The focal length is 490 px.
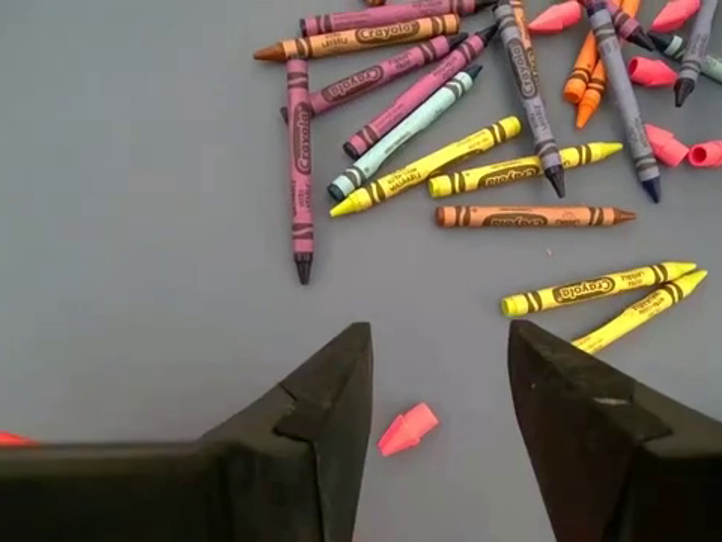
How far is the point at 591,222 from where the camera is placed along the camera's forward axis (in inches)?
8.26

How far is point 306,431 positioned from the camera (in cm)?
6.3

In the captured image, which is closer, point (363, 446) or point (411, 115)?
point (363, 446)

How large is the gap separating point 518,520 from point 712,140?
0.646 ft

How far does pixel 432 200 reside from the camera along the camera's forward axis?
211mm

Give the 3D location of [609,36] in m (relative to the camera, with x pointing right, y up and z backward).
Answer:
(0.111, 0.104, -0.210)

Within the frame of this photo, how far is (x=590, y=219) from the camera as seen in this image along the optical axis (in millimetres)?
209

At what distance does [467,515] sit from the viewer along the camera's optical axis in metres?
0.196

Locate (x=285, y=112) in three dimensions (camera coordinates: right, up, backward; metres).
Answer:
(-0.032, 0.067, -0.210)

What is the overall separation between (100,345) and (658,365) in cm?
23.4

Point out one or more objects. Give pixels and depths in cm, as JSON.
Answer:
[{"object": "pink stub", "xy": [406, 429], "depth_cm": 19.0}]

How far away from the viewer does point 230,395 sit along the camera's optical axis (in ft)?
0.645

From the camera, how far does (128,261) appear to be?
7.91 inches

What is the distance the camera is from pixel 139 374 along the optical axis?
0.642 feet

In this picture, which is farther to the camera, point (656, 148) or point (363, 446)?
point (656, 148)

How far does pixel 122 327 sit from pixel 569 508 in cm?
17.7

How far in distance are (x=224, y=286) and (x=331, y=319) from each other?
0.148ft
